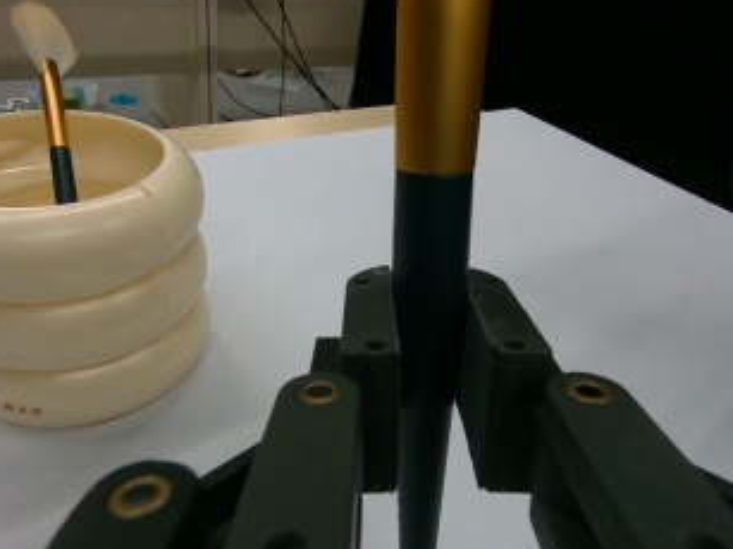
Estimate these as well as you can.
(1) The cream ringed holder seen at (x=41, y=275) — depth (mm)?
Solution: 160 millimeters
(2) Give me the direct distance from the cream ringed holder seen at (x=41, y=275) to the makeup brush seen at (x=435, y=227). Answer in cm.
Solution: 13.4 centimeters
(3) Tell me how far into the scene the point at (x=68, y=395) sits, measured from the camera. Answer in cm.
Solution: 19.1 centimeters
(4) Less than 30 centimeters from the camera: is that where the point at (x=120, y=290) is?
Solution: yes
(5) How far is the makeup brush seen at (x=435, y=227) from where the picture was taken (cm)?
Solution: 8.6 centimeters
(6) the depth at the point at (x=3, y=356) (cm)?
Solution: 17.7 centimeters
